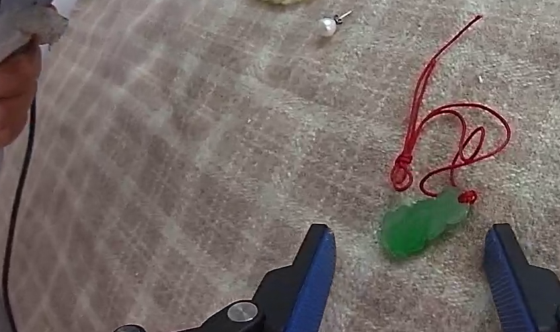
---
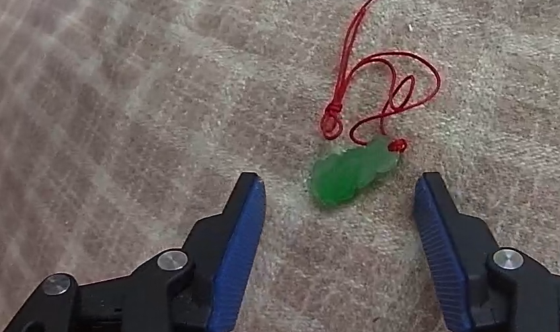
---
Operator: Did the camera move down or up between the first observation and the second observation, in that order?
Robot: Down.
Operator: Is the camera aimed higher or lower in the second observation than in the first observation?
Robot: Lower.
